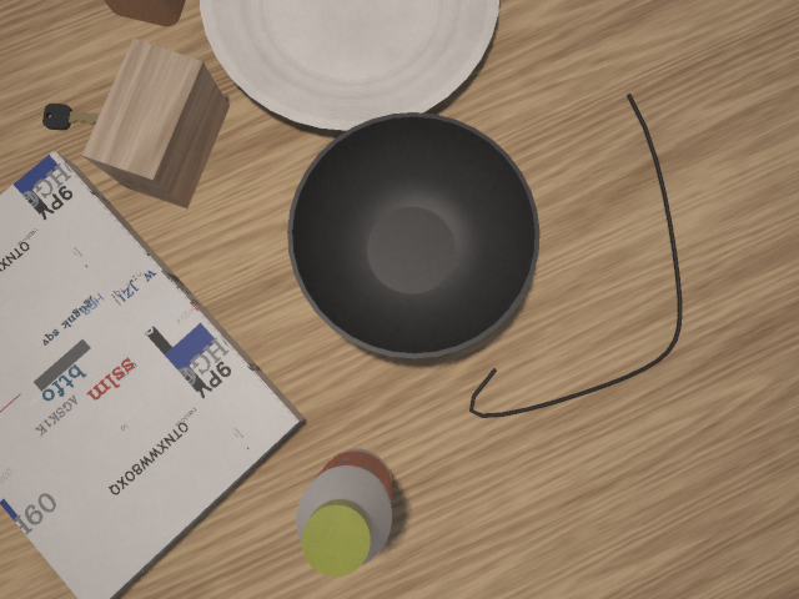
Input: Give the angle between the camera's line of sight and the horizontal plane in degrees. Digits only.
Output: 82
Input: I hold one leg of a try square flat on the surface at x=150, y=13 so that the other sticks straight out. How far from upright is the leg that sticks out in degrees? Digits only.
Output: 90
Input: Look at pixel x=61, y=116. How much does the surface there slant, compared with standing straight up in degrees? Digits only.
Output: 89
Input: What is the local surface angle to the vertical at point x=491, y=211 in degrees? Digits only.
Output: 41
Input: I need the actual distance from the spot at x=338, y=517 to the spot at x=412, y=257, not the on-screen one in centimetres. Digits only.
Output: 20.1
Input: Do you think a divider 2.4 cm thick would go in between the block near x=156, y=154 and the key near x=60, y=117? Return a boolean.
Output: True
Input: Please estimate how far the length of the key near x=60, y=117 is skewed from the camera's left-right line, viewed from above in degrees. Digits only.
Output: 4
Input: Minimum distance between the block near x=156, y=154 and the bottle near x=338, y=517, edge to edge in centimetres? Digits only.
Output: 20.1
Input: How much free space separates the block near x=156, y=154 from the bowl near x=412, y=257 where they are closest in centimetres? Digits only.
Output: 8.2
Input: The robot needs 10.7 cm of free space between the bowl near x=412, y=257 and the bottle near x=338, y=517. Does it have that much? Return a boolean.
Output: False
